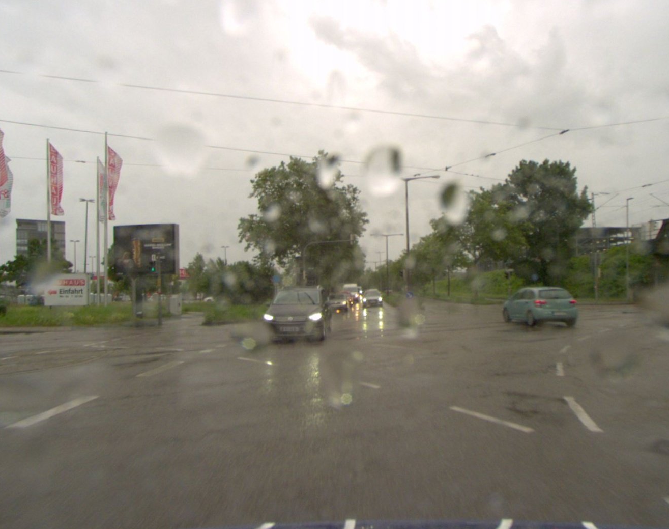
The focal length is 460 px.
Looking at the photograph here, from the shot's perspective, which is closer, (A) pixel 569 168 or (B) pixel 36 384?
(B) pixel 36 384

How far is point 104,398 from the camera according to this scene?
7.17 meters

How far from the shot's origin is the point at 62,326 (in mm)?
21595

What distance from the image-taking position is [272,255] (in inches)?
1654

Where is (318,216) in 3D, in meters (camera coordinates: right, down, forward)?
(-1.30, -4.15, 41.50)

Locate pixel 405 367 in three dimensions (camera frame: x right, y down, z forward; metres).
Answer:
(1.42, 2.06, 9.05)

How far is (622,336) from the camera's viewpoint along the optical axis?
1373cm

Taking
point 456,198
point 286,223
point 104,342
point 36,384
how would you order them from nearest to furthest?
point 36,384 → point 104,342 → point 286,223 → point 456,198

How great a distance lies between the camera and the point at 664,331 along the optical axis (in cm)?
1494

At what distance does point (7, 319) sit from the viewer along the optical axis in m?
20.7

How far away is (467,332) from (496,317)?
794cm

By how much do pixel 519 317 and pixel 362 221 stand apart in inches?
1087

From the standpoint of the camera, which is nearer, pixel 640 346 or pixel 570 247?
pixel 640 346

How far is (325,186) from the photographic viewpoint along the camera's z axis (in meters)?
39.1

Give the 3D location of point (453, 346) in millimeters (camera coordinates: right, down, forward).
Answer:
(3173, 2200, 12056)

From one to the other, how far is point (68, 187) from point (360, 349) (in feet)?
99.8

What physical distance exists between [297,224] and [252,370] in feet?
121

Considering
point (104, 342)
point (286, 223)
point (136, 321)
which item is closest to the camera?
point (104, 342)

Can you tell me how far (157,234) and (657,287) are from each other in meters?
49.3

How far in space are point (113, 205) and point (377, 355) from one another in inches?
1071

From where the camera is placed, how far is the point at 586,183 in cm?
5904

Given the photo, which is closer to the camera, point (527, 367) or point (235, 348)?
point (527, 367)

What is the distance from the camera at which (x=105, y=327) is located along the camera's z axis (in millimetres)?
23158
